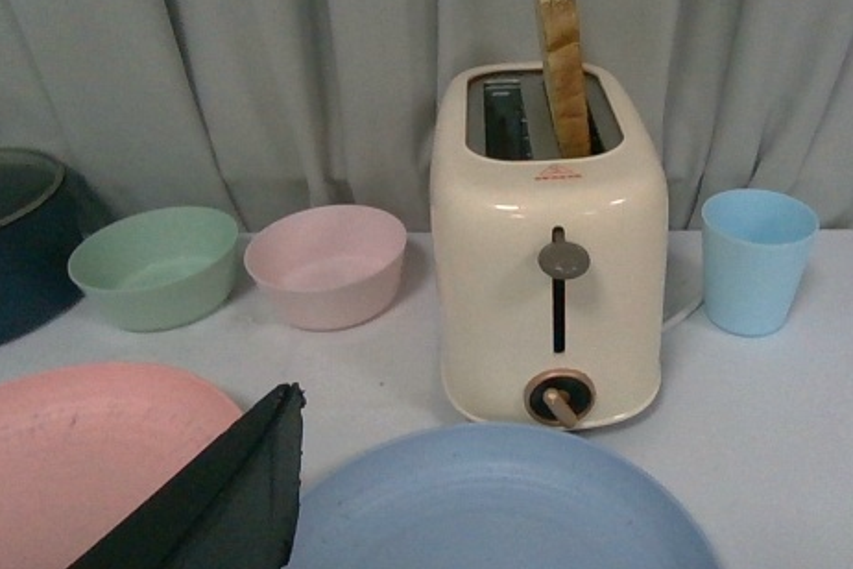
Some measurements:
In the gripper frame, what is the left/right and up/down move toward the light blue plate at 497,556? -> left by 0.017 meters, down by 0.252 meters
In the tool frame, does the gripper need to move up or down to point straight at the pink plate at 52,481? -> down
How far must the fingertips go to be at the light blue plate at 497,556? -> ~0.295 meters
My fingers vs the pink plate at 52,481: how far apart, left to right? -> left by 0.264 meters
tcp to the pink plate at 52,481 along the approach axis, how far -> ~0.201 meters
